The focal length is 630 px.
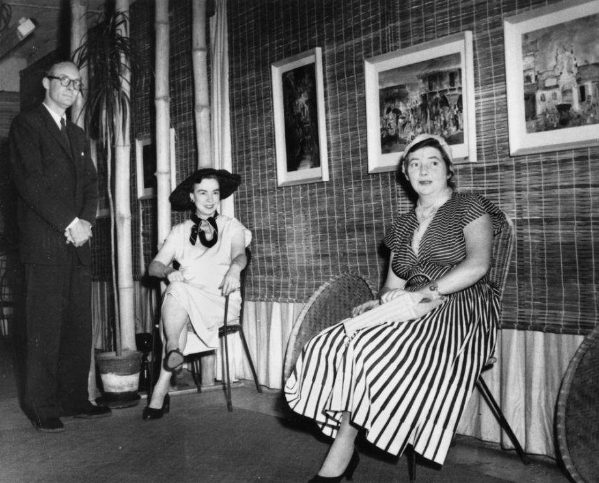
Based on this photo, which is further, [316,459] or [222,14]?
[222,14]

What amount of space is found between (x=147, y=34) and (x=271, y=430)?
3.31 m

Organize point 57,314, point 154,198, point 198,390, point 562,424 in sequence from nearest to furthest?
point 562,424 < point 57,314 < point 198,390 < point 154,198

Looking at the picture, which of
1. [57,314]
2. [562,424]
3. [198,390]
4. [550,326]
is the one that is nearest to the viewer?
[562,424]

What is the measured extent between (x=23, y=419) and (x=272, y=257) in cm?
167

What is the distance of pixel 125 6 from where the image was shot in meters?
4.02

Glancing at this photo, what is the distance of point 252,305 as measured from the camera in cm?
409

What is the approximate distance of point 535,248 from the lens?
8.66 ft

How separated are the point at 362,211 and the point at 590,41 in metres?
1.37

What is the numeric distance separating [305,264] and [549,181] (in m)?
1.55

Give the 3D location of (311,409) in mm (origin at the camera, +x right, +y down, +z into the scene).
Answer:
(44, 617, 2311)

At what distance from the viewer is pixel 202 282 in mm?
3594

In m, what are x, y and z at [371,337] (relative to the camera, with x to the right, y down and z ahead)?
(0.26, 0.34, 2.25)

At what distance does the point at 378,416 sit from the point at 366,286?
974 millimetres

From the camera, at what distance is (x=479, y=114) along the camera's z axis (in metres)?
2.79

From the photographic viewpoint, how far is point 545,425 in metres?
2.60

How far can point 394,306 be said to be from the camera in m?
2.31

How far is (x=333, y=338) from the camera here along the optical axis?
7.62 ft

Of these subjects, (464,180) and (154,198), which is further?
(154,198)

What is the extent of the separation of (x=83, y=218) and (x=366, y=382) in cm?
205

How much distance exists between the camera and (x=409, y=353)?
222cm

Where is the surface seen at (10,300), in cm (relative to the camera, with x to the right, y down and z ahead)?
(-295, 60, 644)

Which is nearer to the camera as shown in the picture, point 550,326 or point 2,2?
point 550,326
